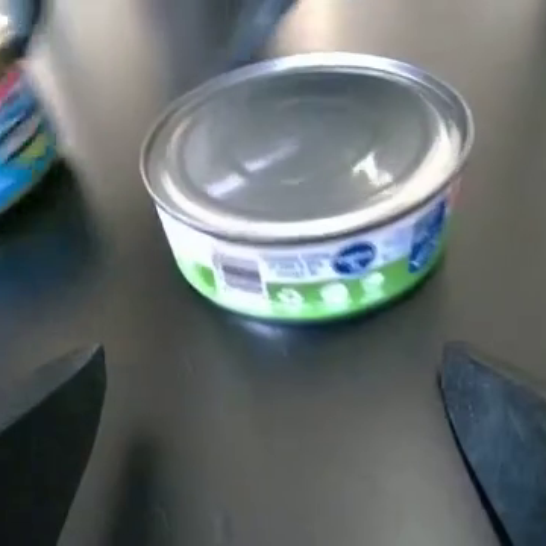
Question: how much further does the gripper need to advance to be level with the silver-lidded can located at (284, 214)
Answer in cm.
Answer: 0.9 cm.

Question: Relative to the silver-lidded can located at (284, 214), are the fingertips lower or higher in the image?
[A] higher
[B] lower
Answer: B

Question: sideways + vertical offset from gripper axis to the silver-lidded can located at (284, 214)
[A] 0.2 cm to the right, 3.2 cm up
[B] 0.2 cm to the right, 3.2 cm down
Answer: A

